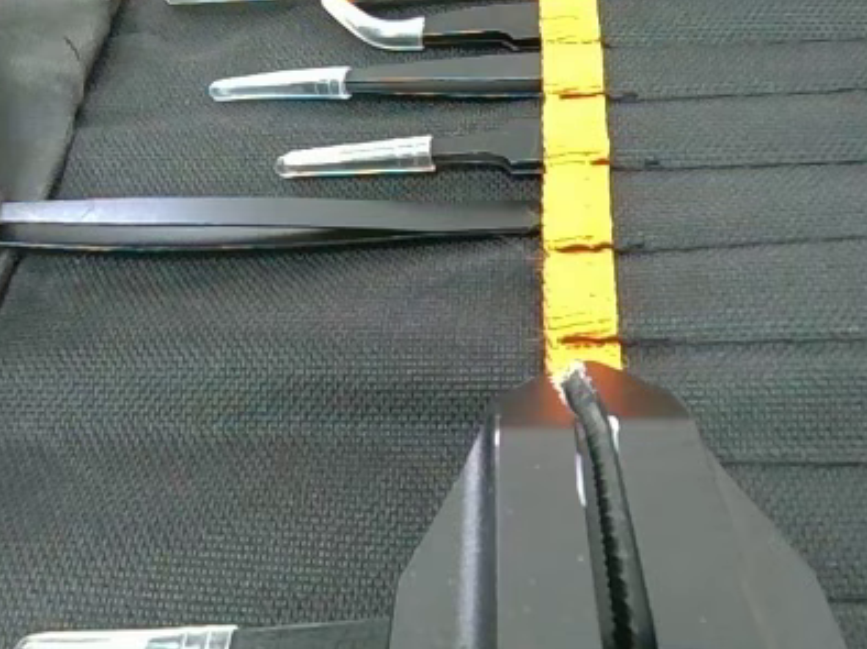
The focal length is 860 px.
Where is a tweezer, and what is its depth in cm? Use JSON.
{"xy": [489, 75], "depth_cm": 14.9}
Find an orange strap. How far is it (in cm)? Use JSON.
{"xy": [577, 214], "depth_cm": 13.0}
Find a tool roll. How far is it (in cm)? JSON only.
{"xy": [791, 225], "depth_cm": 12.5}
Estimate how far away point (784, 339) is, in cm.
11.4
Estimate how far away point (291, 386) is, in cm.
11.8
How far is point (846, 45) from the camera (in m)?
0.148
